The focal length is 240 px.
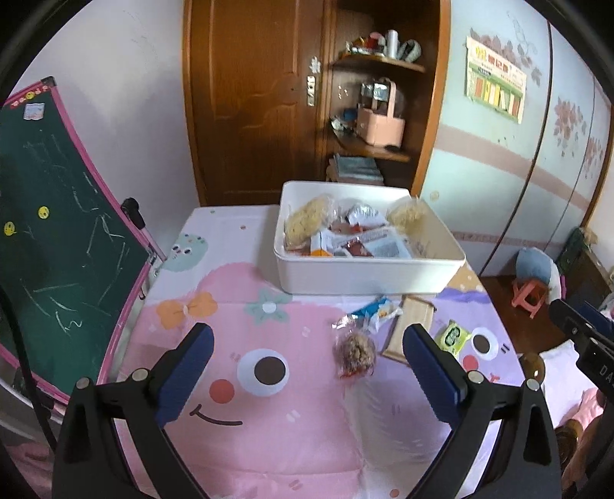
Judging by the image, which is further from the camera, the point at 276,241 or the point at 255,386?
the point at 276,241

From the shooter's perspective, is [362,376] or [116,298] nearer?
[362,376]

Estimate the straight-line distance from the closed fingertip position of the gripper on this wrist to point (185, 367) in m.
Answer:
0.07

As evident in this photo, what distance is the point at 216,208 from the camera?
572mm

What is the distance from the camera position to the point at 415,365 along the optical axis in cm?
9.1

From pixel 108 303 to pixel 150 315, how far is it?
0.788ft

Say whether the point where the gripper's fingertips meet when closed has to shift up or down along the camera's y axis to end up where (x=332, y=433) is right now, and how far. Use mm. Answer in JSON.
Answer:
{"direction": "down", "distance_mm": 169}

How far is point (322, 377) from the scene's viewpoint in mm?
279

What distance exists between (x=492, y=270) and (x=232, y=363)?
1.80 metres

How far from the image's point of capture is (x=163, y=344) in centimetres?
29.4

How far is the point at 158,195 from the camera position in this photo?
3.512 feet

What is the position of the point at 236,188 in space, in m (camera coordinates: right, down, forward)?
(-0.491, -0.520, 1.596)

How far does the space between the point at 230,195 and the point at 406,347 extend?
172.5 centimetres

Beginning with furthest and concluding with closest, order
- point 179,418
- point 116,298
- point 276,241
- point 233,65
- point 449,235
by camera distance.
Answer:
point 233,65, point 116,298, point 449,235, point 276,241, point 179,418

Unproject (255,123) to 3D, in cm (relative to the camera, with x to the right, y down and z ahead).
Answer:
(-31.7, -86.9, 128.8)

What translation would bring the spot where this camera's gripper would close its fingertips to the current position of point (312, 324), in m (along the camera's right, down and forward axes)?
(0.012, 0.059, 0.210)

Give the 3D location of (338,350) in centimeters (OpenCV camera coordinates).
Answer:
(4.6, 12.5, 30.9)

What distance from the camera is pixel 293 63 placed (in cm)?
102.6

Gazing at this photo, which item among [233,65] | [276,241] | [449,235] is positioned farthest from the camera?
[233,65]

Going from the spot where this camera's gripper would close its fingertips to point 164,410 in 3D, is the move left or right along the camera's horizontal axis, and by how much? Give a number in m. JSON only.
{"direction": "left", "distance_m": 0.048}

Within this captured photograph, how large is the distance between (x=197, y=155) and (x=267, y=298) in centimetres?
146.7

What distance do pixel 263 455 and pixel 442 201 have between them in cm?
116.5

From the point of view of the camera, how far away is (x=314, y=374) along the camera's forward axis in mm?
282

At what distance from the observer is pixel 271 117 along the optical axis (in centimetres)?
127.0

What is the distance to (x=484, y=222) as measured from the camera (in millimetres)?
1048

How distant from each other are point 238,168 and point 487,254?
1787 millimetres

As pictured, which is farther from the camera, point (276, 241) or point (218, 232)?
point (218, 232)
